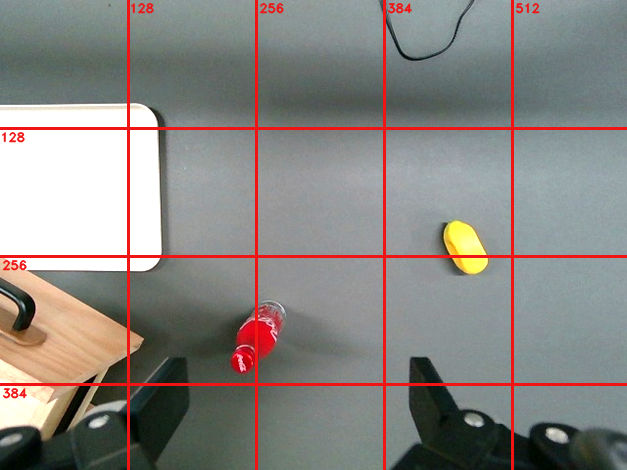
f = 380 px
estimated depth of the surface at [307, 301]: 62.0 cm
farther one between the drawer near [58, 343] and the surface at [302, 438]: the surface at [302, 438]
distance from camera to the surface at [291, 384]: 63.3 cm
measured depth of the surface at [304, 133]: 59.9 cm
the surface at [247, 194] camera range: 61.0 cm
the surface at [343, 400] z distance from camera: 63.1 cm
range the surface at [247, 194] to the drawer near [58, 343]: 32.7 cm
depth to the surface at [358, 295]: 61.6 cm
